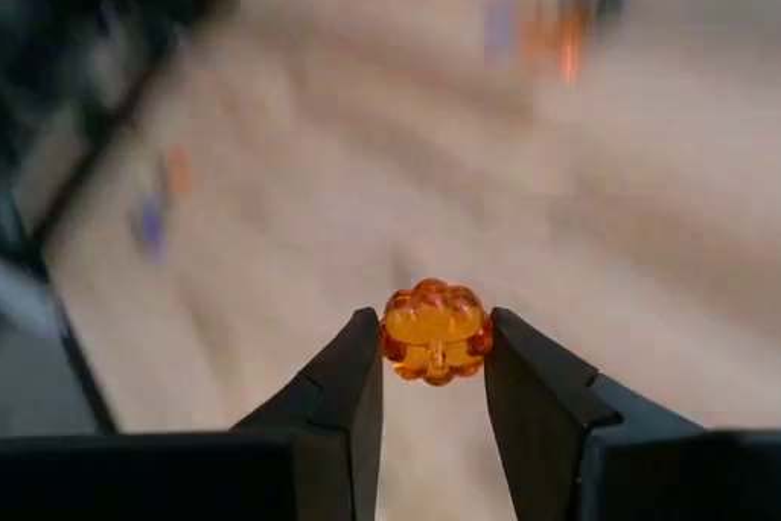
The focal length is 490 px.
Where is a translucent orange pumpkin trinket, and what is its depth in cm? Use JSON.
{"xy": [436, 323], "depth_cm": 9.6}
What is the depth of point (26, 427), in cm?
51.2
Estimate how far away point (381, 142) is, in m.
0.388
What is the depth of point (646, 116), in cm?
28.4
